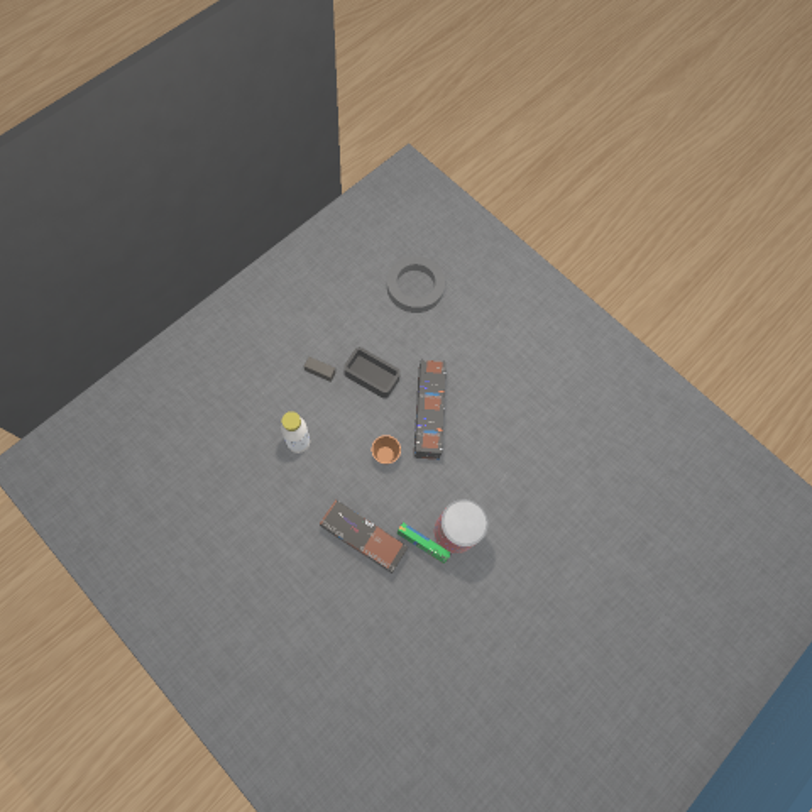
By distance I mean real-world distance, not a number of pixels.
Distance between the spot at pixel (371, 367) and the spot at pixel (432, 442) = 19.2 centimeters
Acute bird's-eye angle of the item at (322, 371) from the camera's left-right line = 24 deg
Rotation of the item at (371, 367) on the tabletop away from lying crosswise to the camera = 30 deg
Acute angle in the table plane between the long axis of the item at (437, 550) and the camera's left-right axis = 32 deg
